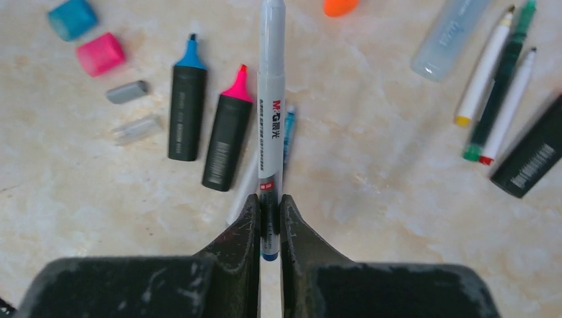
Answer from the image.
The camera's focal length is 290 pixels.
camera-to-surface at (427, 128) distance ... 21.4 cm
depth to the surface at (31, 152) ... 25.9 cm
d_depth(the surface at (41, 53), the surface at (340, 32)) ... 3.3 cm
distance from the surface at (401, 109) to the surface at (99, 195) ... 26.4 cm
d(the surface at (41, 53), the surface at (427, 128)) ... 33.2 cm
